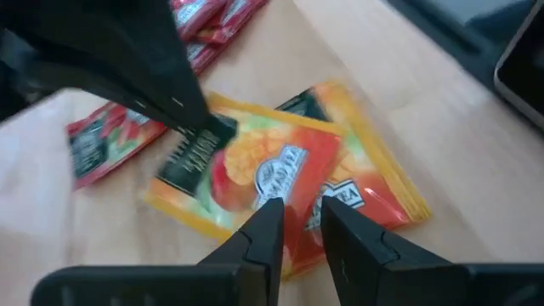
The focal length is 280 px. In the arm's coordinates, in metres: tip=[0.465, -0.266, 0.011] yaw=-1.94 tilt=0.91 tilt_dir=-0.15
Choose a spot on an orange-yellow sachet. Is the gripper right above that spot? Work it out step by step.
Orange-yellow sachet: pixel (280, 170)
Where the gripper would land: (300, 204)
Error right in the picture ≈ -0.007 m
Error up in the picture ≈ 0.016 m
Picture right, in the arm's axes = (cos(yaw), sin(yaw)) = (cos(-1.94), sin(-1.94)) = (-0.361, -0.933)
Picture up, in the arm's axes = (-sin(yaw), cos(yaw)) = (0.933, -0.361)
Move = error right * picture right + error up * picture up = -0.007 * (-0.361, -0.933) + 0.016 * (0.933, -0.361) = (0.017, 0.001) m
Goal = tip + move = (0.465, -0.266) + (0.017, 0.001) = (0.482, -0.265) m
Length of the move = sqrt(0.017^2 + 0.001^2) = 0.017 m
Lined up (within 0.02 m)? 0.017 < 0.02, so yes
